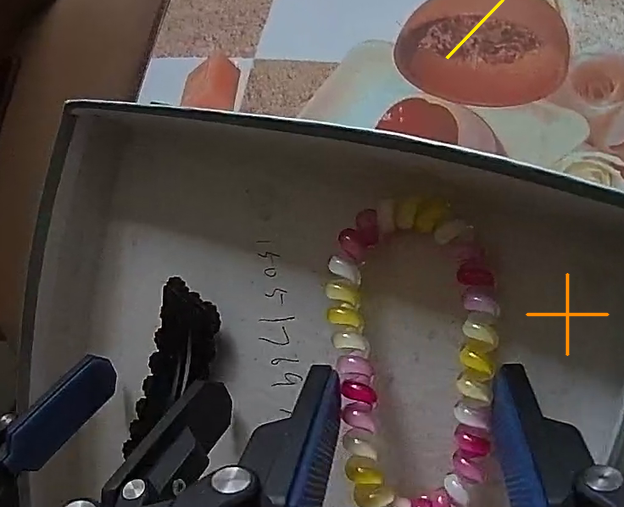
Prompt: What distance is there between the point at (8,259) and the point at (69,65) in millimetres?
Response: 233 mm or so.

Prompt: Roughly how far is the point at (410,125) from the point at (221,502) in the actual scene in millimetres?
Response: Around 112 mm, point to point.

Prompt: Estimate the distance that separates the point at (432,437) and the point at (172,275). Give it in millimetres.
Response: Around 109 mm.

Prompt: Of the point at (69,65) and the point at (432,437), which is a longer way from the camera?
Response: The point at (69,65) lies farther out.

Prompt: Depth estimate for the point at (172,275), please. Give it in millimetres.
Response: About 188 mm.

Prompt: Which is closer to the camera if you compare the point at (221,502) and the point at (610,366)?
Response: The point at (221,502) is nearer the lens.

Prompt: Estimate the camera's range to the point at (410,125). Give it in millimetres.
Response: Estimated at 145 mm.

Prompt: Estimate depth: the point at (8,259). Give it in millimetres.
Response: Roughly 552 mm.

